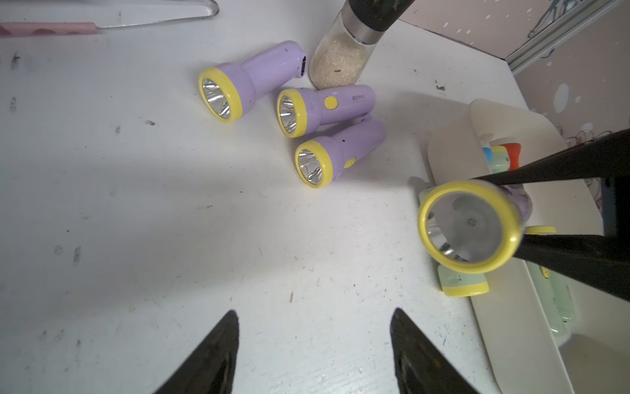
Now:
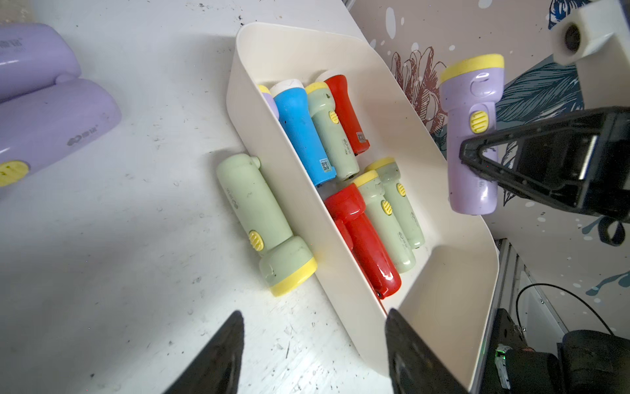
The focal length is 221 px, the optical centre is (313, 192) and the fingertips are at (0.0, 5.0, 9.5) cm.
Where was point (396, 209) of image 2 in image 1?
[553, 275]
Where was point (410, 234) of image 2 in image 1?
[562, 305]
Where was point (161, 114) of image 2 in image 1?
[390, 143]
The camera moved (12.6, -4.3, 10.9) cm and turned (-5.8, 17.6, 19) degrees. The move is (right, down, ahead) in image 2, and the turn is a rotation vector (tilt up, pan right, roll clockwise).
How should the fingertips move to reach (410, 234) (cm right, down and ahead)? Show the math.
Match in image 1: (562, 305)
Lens distortion: small
Without the rotation = (562, 305) rotated by (5.8, -17.6, -19) degrees = (454, 201)
Shift in x = 454 − 410 = 44 px
Pixels from centre = 454 − 313 = 141 px
Depth = (focal length × move right − pixels from centre × move ahead) ÷ shift = (221 × 12.6 − 141 × 10.9) ÷ 44 = (2784.6 − 1536.9) ÷ 44 = 1247.7 ÷ 44 = 28.4 cm
Right of the camera ≈ 12.5 cm
Down from the camera ≈ 5.0 cm
From the fingertips = (right, down, depth) − fingertips = (12.5, 5.0, 28.4) − (0.0, 5.0, 9.5) = (12.5, 0.0, 18.9) cm
Between the fingers? no
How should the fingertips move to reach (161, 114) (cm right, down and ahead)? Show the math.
Match in image 1: (390, 143)
Lens distortion: small
Without the rotation = (390, 143) rotated by (5.8, -17.6, -19) degrees = (298, 111)
Shift in x = 298 − 161 = 137 px
Pixels from centre = 298 − 313 = -15 px
Depth = (focal length × move right − pixels from centre × move ahead) ÷ shift = (221 × 12.6 − (-15) × 10.9) ÷ 137 = (2784.6 − (-163.5)) ÷ 137 = 2948.1 ÷ 137 = 21.5 cm
Right of the camera ≈ -14.8 cm
Down from the camera ≈ -7.2 cm
From the fingertips = (right, down, depth) − fingertips = (-14.8, -7.2, 21.5) − (0.0, 5.0, 9.5) = (-14.8, -12.2, 12.0) cm
Between the fingers? no
